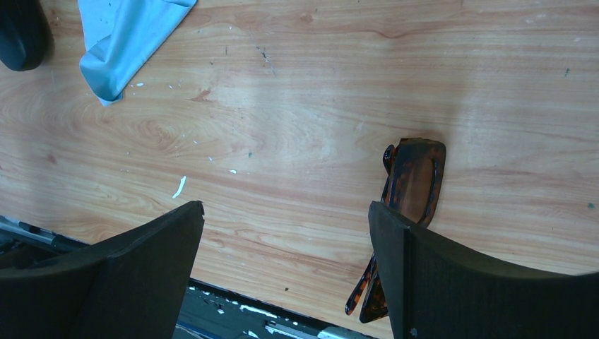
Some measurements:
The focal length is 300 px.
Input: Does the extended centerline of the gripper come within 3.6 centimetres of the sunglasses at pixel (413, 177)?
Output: No.
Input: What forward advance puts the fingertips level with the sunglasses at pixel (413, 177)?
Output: About 4.0 centimetres.
